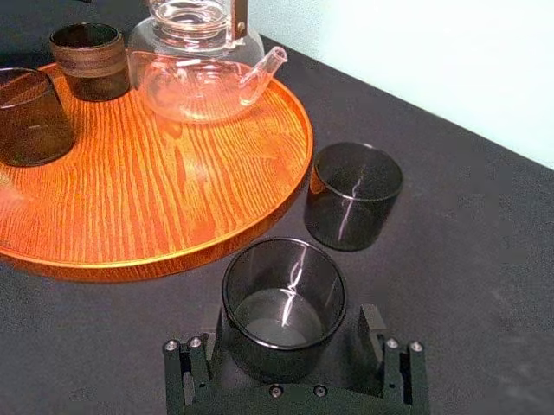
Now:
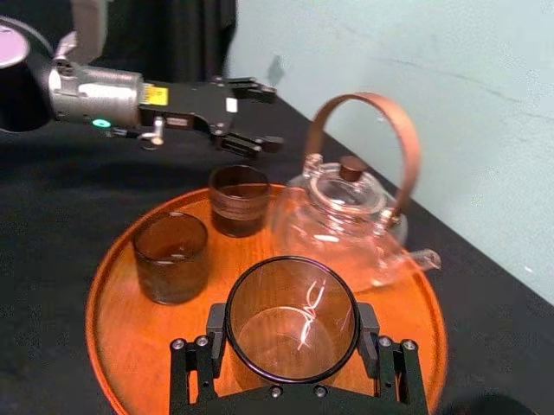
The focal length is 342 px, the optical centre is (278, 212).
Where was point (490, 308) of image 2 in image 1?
[356, 113]
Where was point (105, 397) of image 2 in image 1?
out of view
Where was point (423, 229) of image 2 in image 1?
[295, 67]
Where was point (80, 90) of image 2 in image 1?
out of view
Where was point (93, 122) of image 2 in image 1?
out of view
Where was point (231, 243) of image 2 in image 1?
[97, 107]
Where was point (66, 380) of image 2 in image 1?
out of view
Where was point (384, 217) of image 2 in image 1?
[229, 25]
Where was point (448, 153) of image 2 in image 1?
out of view
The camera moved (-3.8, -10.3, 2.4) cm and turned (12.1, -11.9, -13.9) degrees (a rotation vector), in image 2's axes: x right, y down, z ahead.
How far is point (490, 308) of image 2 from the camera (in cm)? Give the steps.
In image 1: (356, 113)
Lens distortion: small
Without the rotation = (356, 113) rotated by (-12.1, 11.9, 13.9) degrees = (445, 214)
Parallax in y = 214 - 308 = -94 px
Pixels from centre = 214 - 212 = 2 px
Depth = (focal length * move down - pixels from centre * move ahead) / parallax = (342 * (-10.3) - 2 * 2.4) / (-94) = (-3522.6 - 4.8) / (-94) = -3527.4 / (-94) = 37.5 cm
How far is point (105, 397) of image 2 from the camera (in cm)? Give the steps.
In image 1: out of view, so can't triangulate
Depth ≈ 25.3 cm
